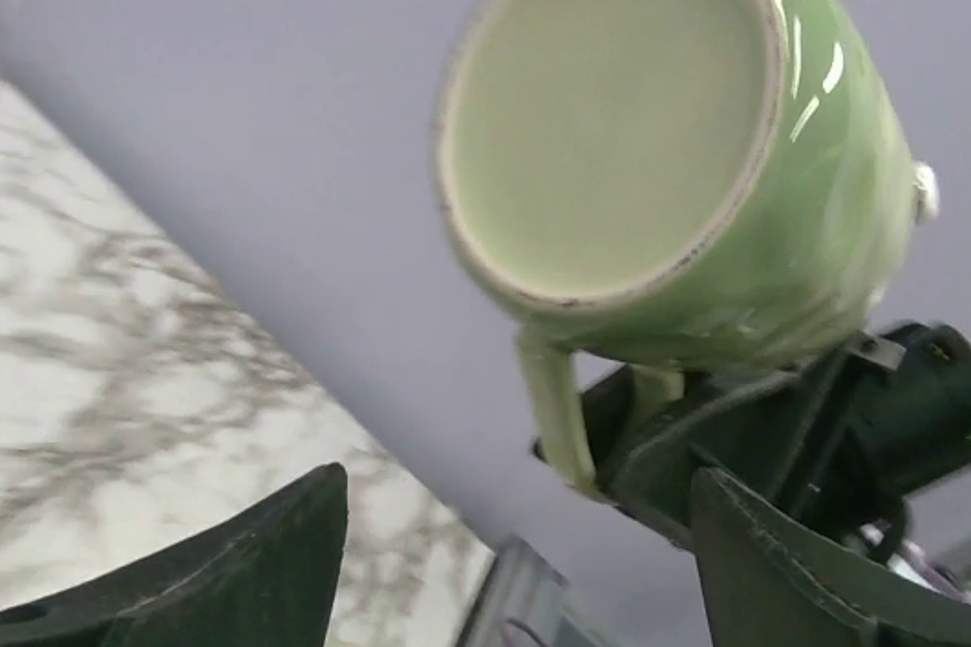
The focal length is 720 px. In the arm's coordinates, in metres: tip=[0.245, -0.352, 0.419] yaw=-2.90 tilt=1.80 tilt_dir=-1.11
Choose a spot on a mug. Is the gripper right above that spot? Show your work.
Mug: pixel (681, 181)
Going straight down, the gripper lands at: (518, 483)
Gap right in the picture ~ -0.023 m, after correcting for the viewing angle (in raw pixels, the point is right of the landing spot)
Gap up in the picture ~ -0.001 m
Picture right, in the arm's axes = (cos(yaw), sin(yaw)) = (cos(-2.90), sin(-2.90)) = (-0.971, -0.239)
Picture up, in the arm's axes = (-sin(yaw), cos(yaw)) = (0.239, -0.971)
Move = gap right * picture right + gap up * picture up = -0.023 * (-0.971, -0.239) + (-0.001) * (0.239, -0.971) = (0.022, 0.006) m
Goal = tip + move = (0.245, -0.352) + (0.022, 0.006) = (0.267, -0.346) m
Distance to move = sqrt(0.022**2 + 0.006**2) = 0.023 m
Lined up (within 0.02 m)? 0.023 >= 0.02, so no
